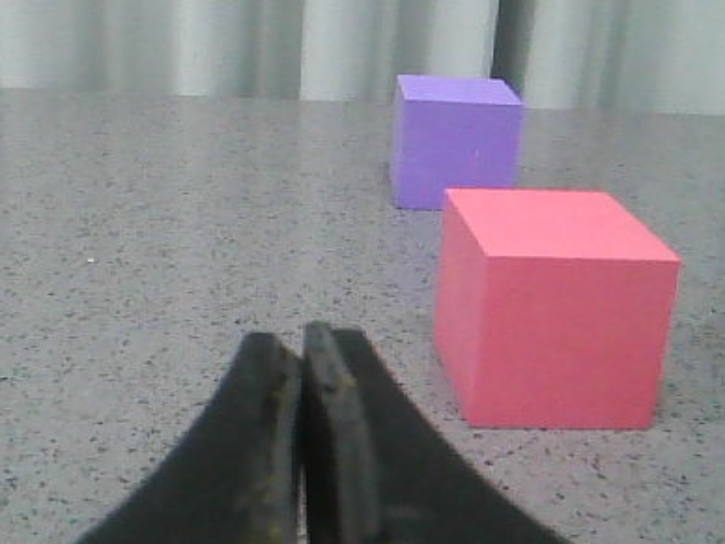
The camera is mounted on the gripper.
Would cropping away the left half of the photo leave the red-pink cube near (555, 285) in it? Yes
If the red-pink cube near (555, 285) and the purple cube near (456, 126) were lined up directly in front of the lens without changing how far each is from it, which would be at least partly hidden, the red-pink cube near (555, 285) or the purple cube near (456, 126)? The purple cube
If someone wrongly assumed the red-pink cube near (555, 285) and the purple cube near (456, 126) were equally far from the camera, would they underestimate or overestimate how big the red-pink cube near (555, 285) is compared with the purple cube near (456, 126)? Overestimate
